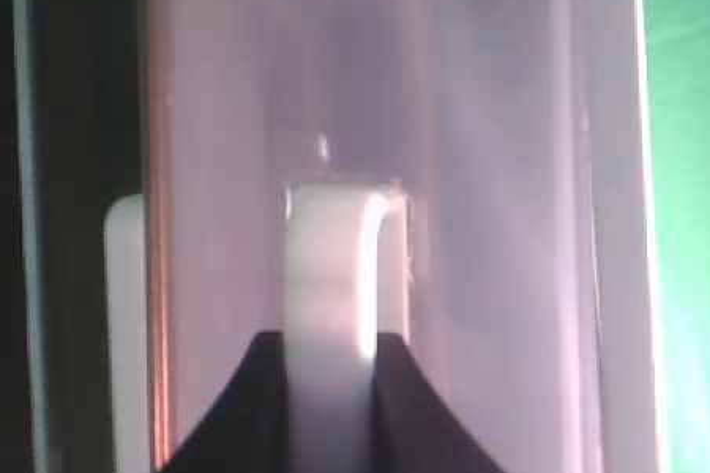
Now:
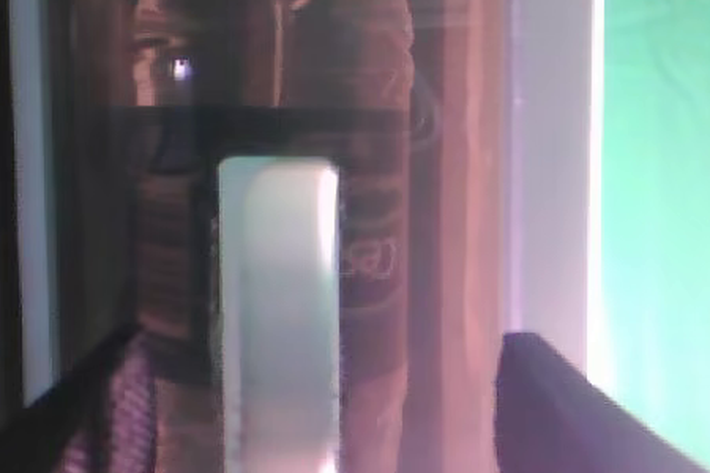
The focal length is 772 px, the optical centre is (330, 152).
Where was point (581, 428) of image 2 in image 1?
on the gripper
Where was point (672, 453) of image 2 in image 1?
on the gripper
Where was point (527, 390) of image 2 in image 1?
on the gripper
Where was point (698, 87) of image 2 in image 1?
out of view
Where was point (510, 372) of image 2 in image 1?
on the gripper
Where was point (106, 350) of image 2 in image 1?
on the gripper
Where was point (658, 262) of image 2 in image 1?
out of view
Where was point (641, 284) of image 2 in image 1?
out of view
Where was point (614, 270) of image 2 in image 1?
out of view
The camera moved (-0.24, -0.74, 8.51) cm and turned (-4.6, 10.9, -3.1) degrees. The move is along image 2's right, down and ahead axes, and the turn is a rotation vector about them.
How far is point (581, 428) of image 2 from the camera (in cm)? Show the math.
In image 1: it moves with the camera, so can't triangulate
Estimated depth ≈ 8.9 cm
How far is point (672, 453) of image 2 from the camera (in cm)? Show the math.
In image 1: it moves with the camera, so can't triangulate
Estimated depth ≈ 8.5 cm
